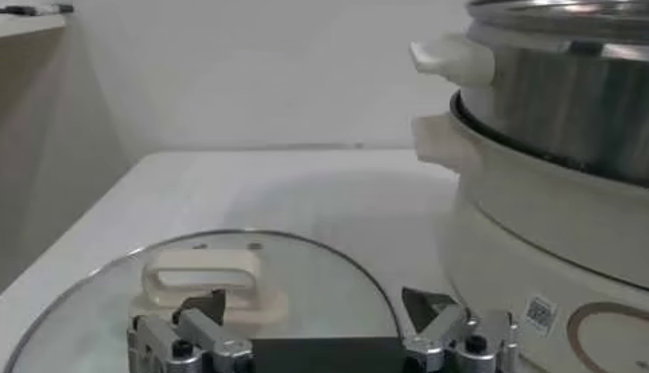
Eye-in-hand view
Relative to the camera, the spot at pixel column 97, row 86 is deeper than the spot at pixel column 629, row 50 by 45.8 cm.
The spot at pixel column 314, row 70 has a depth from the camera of 65.1 cm.
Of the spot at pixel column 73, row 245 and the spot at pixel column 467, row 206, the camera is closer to the spot at pixel column 467, row 206.
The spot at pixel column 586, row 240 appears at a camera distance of 24.7 cm.
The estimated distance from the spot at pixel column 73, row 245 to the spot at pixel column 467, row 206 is 39.1 cm.
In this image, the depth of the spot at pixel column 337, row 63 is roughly 64.6 cm.
